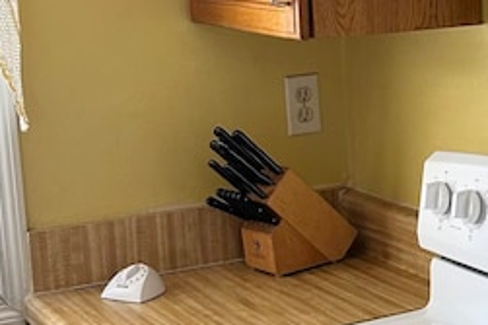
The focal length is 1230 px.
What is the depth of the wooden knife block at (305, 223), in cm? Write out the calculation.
Opposite edges: (320, 193), (254, 271)
True size ≈ 19.8 cm
Size in pixels = √((320 - 254)² + (271 - 193)²) = 102 px
Distance from the camera = focal length × true size / size in pixels = 1230 × 19.8 / 102 = 238.8 cm
